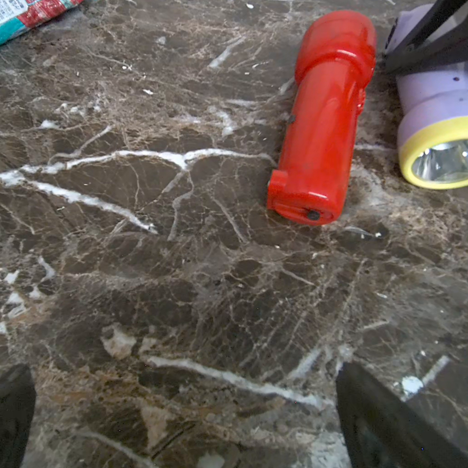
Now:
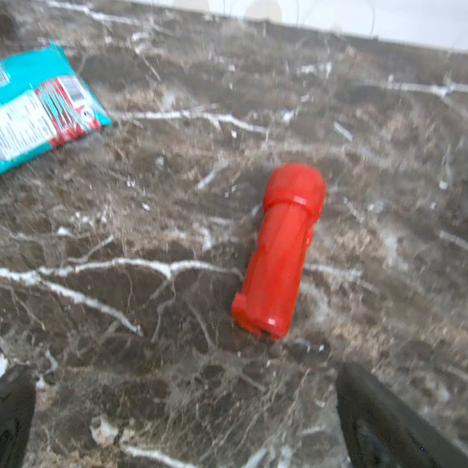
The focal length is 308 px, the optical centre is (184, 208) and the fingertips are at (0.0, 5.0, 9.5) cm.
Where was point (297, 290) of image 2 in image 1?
[349, 161]
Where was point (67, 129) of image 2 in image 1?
[41, 1]
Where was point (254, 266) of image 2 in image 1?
[291, 138]
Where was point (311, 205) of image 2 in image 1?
[361, 62]
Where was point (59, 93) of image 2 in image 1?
out of view
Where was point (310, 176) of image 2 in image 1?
[356, 25]
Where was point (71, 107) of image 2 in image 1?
out of view
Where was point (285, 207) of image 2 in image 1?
[327, 65]
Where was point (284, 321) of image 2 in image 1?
[338, 194]
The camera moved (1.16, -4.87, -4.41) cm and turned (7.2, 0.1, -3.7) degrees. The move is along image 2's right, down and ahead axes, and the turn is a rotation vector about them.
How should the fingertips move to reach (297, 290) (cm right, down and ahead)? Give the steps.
In image 1: (349, 161)
Lens distortion: small, but non-square pixels can throw off triangulation
Depth by eye ≈ 20.8 cm
Right of the camera ≈ 7.6 cm
Down from the camera ≈ 5.2 cm
From the fingertips = (right, down, depth) - fingertips = (7.6, 5.2, 20.8) - (0.0, 5.0, 9.5) = (7.6, 0.2, 11.3) cm
Between the fingers? no
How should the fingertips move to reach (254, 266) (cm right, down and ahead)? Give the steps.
In image 1: (291, 138)
Lens distortion: small, but non-square pixels can throw off triangulation
Depth by eye ≈ 21.3 cm
Right of the camera ≈ 4.8 cm
Down from the camera ≈ 3.7 cm
From the fingertips = (right, down, depth) - fingertips = (4.8, 3.7, 21.3) - (0.0, 5.0, 9.5) = (4.8, -1.3, 11.8) cm
Between the fingers? no
